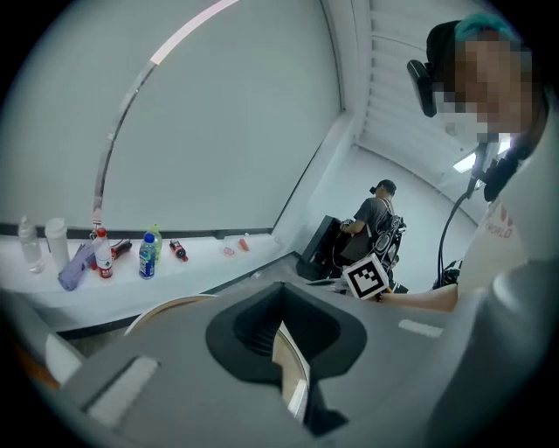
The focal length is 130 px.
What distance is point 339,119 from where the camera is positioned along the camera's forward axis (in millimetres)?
1582

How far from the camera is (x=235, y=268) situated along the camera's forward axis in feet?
3.319

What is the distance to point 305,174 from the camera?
1.740 m

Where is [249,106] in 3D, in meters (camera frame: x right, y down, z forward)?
(-0.180, -0.650, 0.608)

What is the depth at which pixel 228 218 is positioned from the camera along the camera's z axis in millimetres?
990

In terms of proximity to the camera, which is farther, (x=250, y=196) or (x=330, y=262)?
(x=330, y=262)

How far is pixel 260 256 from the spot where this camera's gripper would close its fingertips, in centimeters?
130.4

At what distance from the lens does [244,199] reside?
3.402ft

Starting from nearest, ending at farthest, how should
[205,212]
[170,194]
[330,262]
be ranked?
[170,194]
[205,212]
[330,262]

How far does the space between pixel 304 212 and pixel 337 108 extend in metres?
1.585

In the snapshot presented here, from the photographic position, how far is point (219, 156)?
0.660 meters

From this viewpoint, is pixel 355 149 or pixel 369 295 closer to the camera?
pixel 369 295

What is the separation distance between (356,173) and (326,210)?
3.249 ft

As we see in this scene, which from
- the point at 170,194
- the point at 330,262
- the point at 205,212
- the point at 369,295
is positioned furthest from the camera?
the point at 330,262

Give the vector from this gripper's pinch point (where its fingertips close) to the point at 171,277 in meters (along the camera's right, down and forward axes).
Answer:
(-0.542, 0.230, 0.397)

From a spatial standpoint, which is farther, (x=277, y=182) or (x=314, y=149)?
(x=314, y=149)

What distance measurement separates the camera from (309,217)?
227.9cm

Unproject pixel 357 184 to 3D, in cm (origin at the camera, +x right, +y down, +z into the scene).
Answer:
(153.4, -71.2, 237.8)

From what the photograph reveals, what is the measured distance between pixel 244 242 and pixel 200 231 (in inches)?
15.54

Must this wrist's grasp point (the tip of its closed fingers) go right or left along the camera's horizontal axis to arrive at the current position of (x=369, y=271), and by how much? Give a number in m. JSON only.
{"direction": "right", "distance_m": 0.150}

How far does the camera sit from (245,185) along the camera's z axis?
0.961 meters

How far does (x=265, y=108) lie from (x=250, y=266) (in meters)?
1.318

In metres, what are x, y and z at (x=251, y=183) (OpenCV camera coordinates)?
(-0.227, -0.287, 1.004)

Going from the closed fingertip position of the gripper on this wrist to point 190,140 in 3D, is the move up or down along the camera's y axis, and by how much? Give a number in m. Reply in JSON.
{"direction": "up", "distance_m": 0.420}

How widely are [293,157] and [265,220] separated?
770 millimetres

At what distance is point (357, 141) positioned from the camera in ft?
7.449

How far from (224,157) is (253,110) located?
337 millimetres
